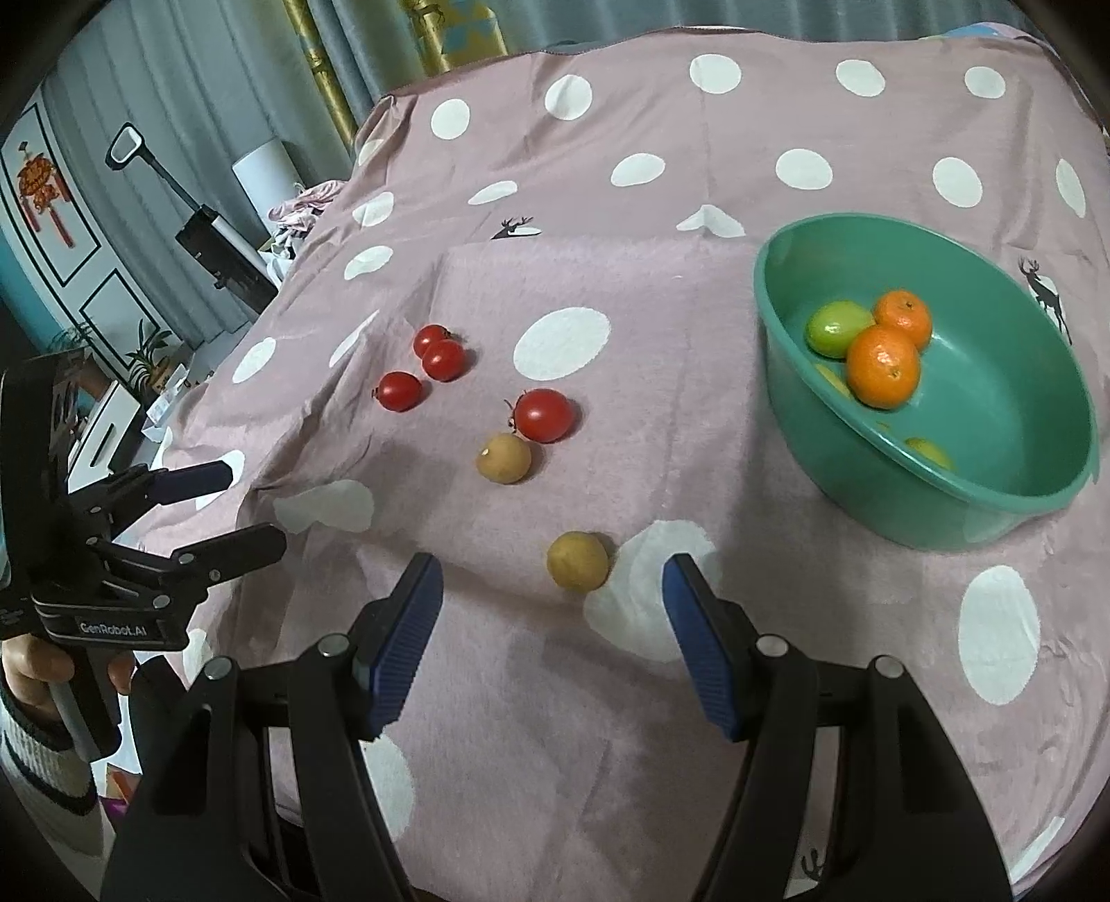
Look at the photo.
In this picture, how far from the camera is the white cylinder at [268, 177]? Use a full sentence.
Looking through the camera, the white cylinder at [268, 177] is about 77.9 centimeters away.
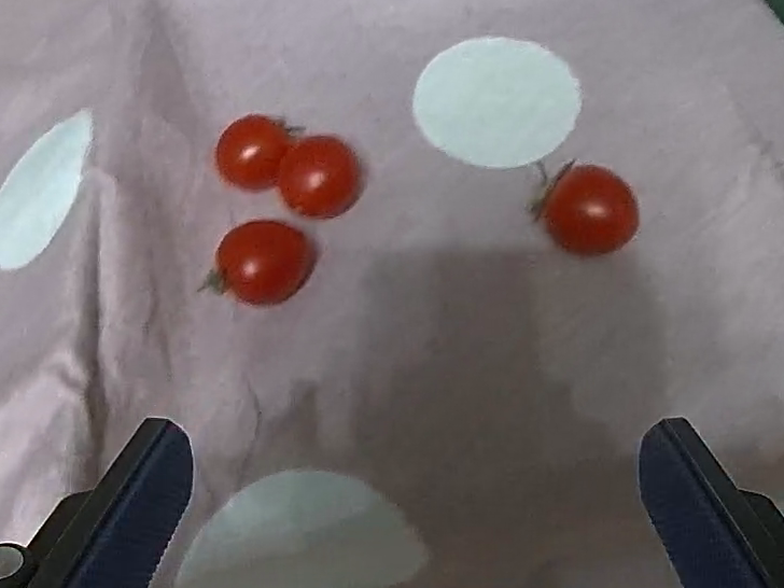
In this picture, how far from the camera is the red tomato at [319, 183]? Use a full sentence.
Looking through the camera, the red tomato at [319, 183] is about 22.2 centimeters away.
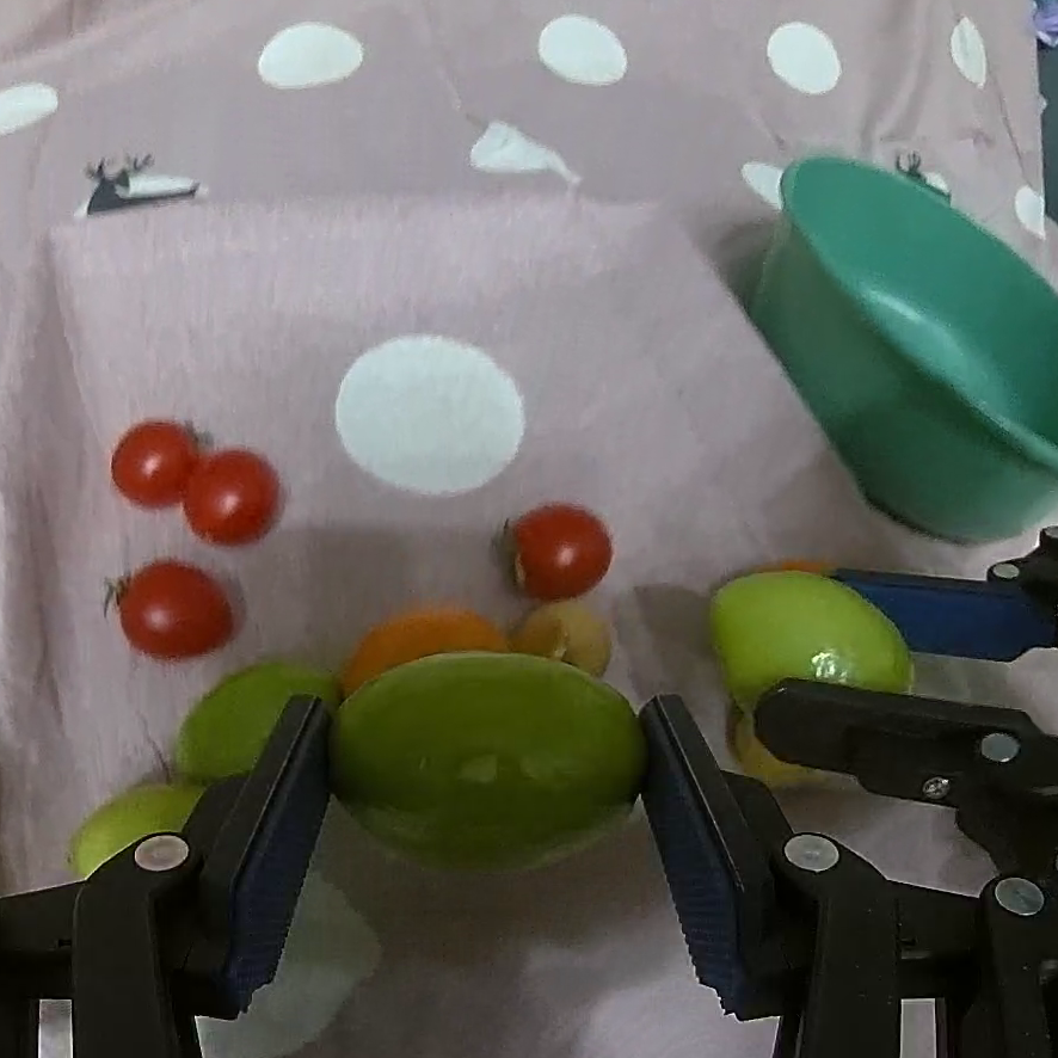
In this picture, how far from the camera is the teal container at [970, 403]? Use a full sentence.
Looking through the camera, the teal container at [970, 403] is about 20.1 centimeters away.
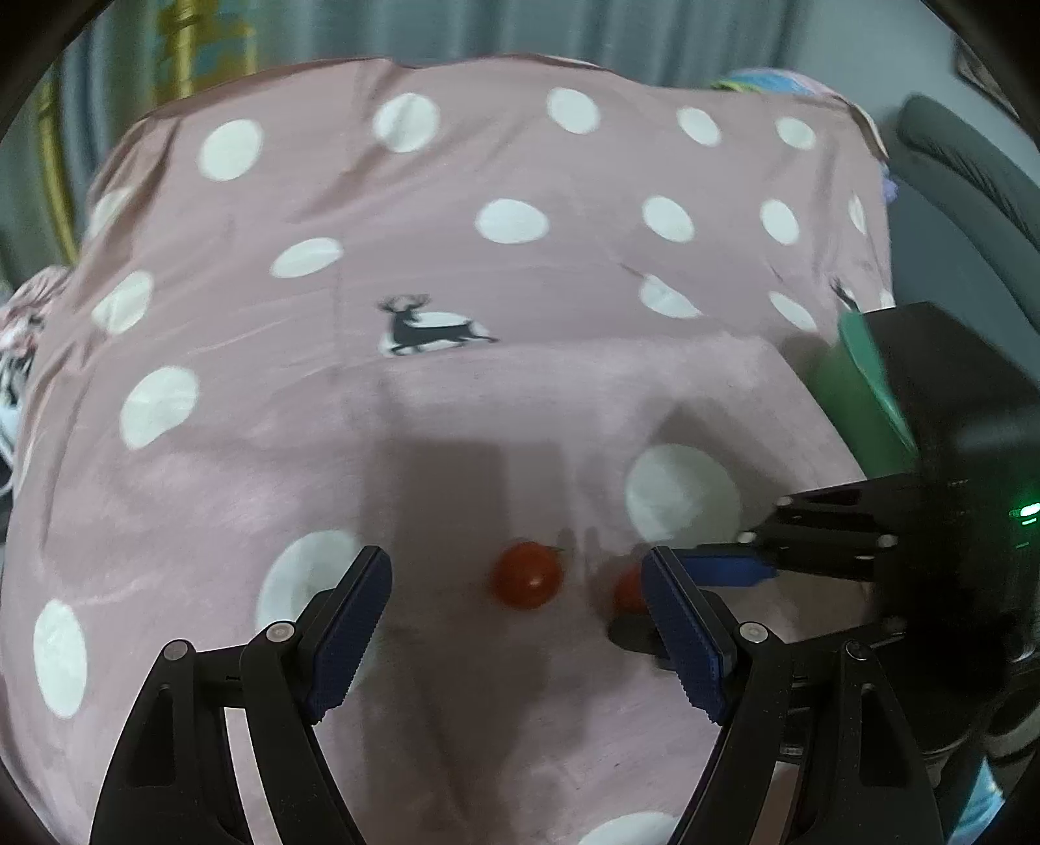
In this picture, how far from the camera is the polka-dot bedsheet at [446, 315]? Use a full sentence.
Looking through the camera, the polka-dot bedsheet at [446, 315] is about 26.8 centimeters away.
